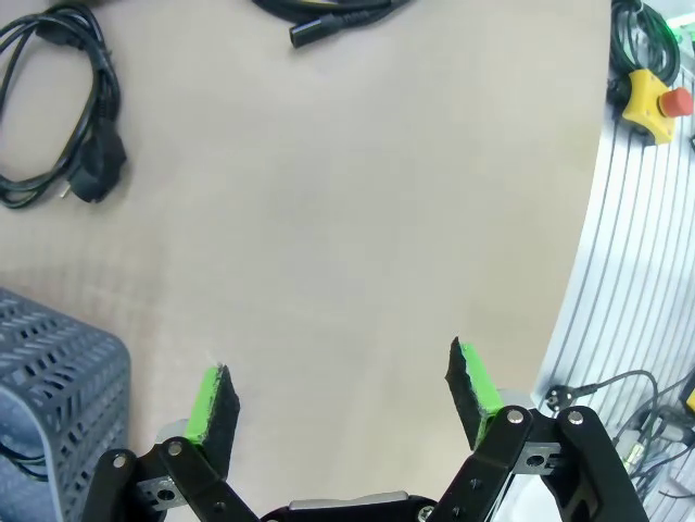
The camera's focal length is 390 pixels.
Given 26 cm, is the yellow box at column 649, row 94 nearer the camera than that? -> no
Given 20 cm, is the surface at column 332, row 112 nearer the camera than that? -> no
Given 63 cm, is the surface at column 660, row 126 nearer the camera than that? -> yes
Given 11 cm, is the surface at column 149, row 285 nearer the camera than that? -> no
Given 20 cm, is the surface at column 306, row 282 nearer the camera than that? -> no
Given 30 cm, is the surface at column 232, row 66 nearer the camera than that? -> yes
